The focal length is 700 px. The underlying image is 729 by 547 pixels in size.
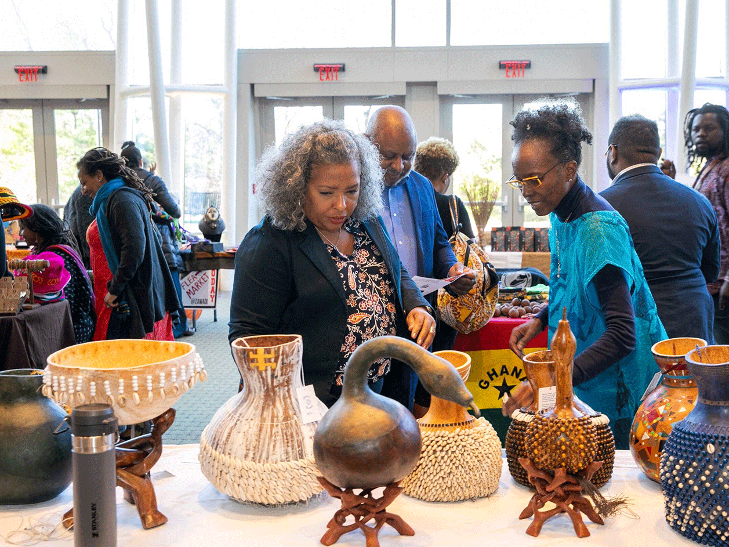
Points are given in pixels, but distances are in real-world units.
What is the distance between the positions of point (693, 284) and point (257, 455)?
1.73 meters

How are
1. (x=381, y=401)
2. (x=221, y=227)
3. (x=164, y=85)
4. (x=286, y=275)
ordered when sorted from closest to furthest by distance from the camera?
1. (x=381, y=401)
2. (x=286, y=275)
3. (x=221, y=227)
4. (x=164, y=85)

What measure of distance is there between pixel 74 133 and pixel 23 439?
989 centimetres

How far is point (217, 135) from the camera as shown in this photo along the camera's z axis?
391 inches

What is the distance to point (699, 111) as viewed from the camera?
3298 mm

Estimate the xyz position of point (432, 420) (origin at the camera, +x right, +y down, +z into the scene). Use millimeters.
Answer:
(127, 274, 1300)

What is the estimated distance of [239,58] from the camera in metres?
9.77

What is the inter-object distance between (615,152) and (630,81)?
713 centimetres

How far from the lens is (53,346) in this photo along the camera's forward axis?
3.98 m

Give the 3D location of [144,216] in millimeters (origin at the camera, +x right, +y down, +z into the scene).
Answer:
(-1183, -306, 3773)

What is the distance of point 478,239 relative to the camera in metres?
5.45

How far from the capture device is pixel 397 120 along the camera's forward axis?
95.8 inches

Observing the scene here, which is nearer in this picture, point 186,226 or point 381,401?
point 381,401

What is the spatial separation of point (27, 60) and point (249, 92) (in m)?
3.19

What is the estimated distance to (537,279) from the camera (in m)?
3.95

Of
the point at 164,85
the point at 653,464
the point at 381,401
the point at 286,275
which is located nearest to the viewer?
the point at 381,401

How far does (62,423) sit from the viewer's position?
1290mm

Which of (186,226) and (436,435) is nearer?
(436,435)

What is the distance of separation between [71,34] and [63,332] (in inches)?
294

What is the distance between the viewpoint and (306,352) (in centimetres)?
169

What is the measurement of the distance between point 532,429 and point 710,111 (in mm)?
2551

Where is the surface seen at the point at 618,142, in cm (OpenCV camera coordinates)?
(93, -48, 253)

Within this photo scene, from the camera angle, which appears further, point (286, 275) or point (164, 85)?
point (164, 85)
